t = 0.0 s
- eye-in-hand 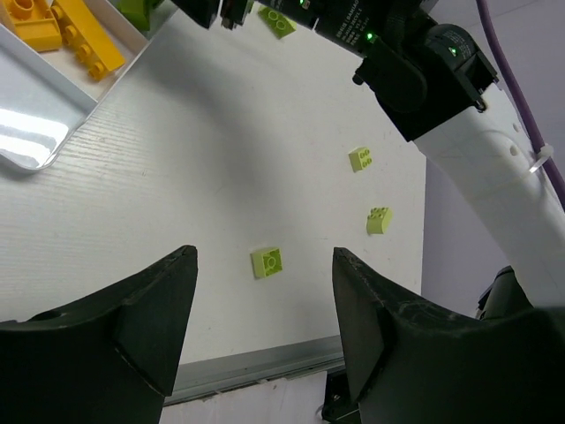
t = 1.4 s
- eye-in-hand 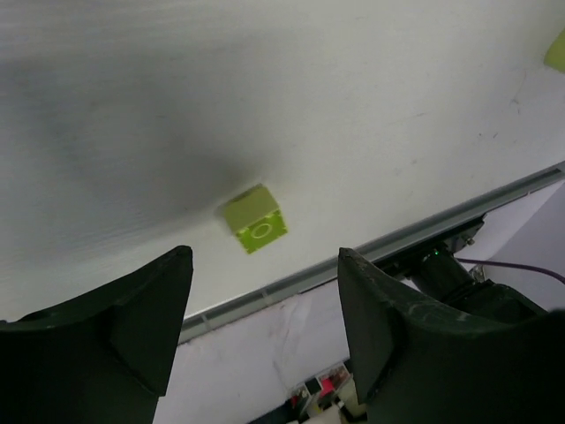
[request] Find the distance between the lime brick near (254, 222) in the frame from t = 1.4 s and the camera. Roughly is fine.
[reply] 8 in
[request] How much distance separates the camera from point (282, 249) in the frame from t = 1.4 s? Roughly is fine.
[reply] 11 in
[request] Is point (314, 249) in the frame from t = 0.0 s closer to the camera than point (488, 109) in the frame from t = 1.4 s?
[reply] no
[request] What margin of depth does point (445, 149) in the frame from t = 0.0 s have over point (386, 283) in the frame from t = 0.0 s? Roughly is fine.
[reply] 6 in
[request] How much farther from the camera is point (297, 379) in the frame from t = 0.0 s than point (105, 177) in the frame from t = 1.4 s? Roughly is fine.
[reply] 13 in
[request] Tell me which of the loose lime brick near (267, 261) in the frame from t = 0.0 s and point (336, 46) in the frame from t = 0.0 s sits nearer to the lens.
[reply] the loose lime brick near (267, 261) in the frame from t = 0.0 s
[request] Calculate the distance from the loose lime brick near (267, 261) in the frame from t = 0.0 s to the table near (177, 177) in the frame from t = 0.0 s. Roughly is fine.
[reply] 6 in
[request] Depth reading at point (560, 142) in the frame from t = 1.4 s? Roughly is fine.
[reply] 16 in
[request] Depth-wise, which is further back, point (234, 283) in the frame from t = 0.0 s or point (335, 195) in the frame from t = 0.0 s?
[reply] point (335, 195) in the frame from t = 0.0 s
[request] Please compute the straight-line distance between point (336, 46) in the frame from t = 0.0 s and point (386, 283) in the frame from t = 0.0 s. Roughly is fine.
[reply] 22 in
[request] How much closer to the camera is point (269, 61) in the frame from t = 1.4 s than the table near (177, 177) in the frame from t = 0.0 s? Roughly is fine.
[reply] 9 in
